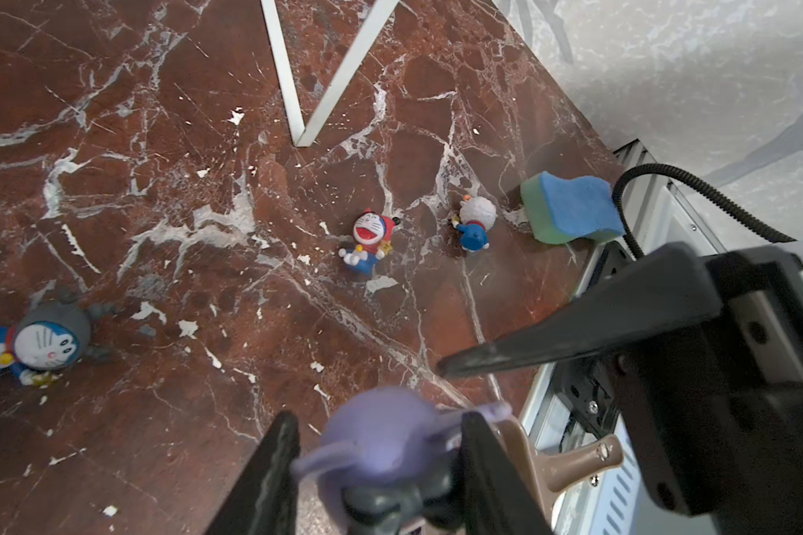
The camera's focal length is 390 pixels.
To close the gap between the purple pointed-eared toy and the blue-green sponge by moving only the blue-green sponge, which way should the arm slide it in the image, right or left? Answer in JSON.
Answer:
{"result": "left"}
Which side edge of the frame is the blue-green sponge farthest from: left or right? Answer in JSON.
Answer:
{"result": "left"}
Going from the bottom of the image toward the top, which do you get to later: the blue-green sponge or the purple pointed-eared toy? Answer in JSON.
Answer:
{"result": "the blue-green sponge"}
